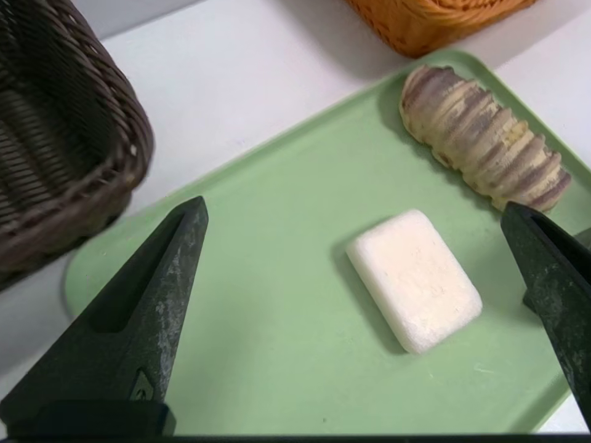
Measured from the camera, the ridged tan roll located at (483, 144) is 286 millimeters away.
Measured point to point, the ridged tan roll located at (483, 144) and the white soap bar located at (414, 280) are 118 millimeters apart.
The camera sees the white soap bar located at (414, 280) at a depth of 255 millimeters.
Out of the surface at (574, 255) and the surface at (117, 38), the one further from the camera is the surface at (117, 38).
